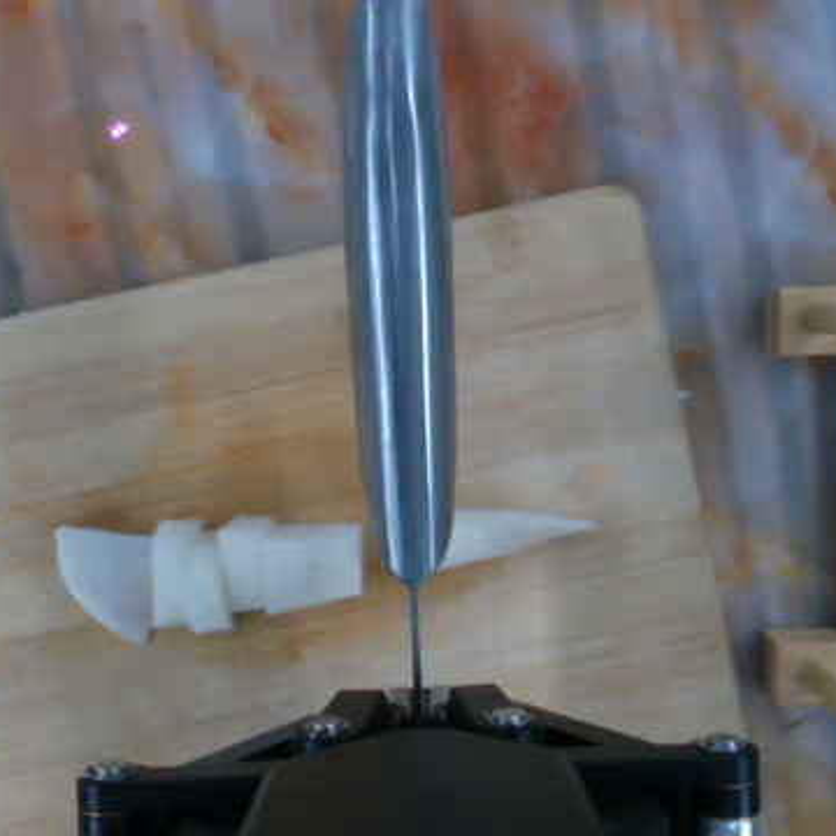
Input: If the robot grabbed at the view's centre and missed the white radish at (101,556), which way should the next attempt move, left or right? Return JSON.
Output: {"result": "left"}
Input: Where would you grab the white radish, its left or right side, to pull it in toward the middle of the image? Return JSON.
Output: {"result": "right"}
